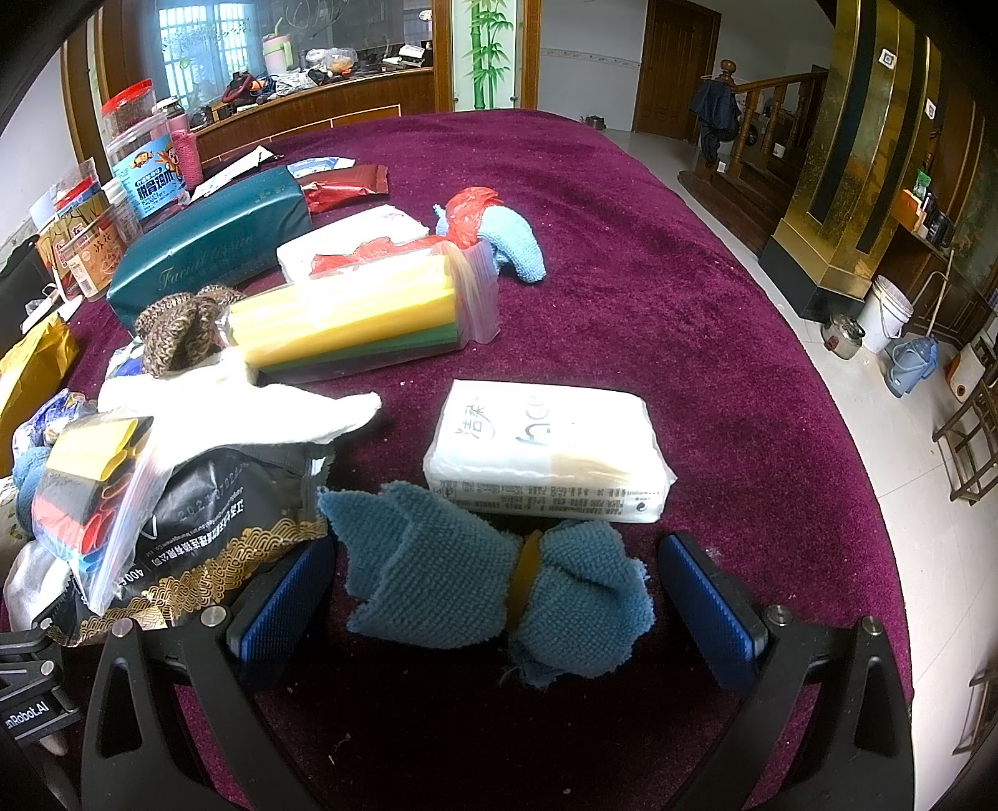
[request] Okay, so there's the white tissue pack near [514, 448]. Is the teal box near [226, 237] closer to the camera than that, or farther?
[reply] farther
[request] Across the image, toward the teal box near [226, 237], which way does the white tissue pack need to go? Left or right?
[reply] left
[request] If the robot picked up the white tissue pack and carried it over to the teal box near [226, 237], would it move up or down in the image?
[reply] up
